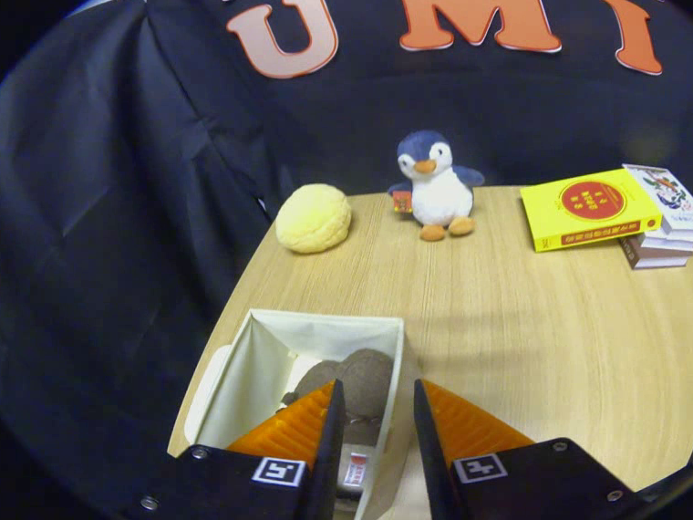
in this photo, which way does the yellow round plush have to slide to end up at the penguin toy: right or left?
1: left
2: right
2: right

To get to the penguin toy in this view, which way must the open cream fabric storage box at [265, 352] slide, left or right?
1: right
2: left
1: right

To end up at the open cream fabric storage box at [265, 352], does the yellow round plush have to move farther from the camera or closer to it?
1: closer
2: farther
1: closer

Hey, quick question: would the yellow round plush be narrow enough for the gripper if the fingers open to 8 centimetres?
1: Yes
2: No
2: No

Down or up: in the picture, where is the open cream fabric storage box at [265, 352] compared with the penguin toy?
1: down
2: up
1: down

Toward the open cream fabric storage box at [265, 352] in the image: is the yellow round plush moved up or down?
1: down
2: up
1: down

